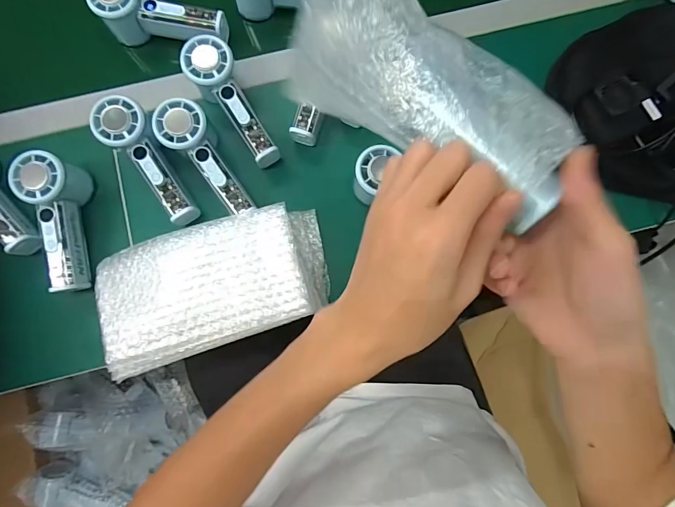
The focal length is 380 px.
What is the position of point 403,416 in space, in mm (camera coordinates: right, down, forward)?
(74, 184, 432)

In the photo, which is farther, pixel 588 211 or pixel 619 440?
pixel 619 440

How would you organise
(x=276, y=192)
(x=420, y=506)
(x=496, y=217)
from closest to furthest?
(x=496, y=217), (x=420, y=506), (x=276, y=192)

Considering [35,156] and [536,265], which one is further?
[35,156]

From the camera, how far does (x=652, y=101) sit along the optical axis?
1.419 feet

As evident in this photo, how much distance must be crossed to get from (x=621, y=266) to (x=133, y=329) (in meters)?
0.43

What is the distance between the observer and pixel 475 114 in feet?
0.75

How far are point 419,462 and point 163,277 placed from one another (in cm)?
31.5

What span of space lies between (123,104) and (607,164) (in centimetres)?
56.7

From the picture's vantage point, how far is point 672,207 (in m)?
0.44

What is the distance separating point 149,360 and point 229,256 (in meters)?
0.14

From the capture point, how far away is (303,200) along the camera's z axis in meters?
0.50

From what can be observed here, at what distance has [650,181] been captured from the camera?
0.44m

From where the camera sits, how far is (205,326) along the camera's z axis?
1.334 feet

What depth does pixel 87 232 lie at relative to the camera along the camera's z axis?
1.528 feet

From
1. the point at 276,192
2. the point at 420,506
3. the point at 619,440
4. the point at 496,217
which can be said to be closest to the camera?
the point at 496,217

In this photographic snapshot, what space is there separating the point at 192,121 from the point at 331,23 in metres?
0.24

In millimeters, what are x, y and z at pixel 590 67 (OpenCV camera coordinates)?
(304, -223, 453)

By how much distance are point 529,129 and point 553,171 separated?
1.11 inches

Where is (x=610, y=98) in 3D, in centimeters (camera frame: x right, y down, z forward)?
(30.9, -17.4, 42.4)

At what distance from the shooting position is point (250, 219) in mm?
423

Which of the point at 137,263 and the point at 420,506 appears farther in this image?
the point at 137,263

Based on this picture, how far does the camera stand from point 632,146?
44.5 centimetres
